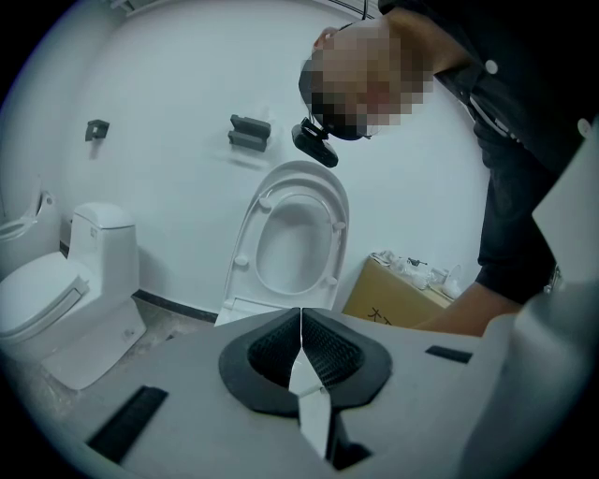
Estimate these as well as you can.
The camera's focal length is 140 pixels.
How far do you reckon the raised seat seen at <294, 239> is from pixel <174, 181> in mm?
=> distance from the raised seat seen at <294, 239> to pixel <174, 181> is roughly 675 mm
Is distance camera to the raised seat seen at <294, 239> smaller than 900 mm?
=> Yes.
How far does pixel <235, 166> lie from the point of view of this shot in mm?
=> Pixel <235, 166> has a depth from the camera of 591 mm.
